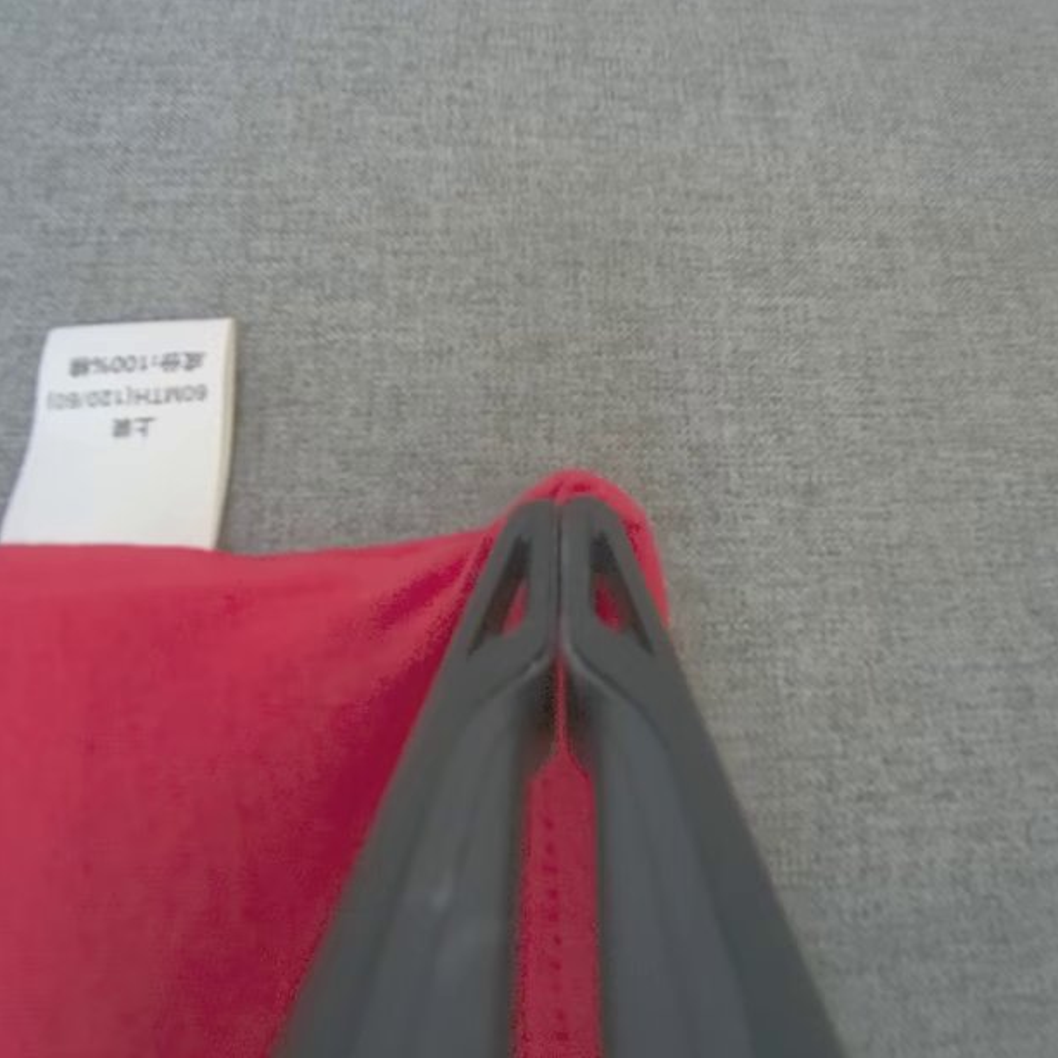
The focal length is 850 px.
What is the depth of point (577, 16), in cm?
14.6
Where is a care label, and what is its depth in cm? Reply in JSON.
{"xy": [126, 459], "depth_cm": 11.4}
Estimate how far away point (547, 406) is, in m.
0.12
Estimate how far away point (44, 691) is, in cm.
10.0
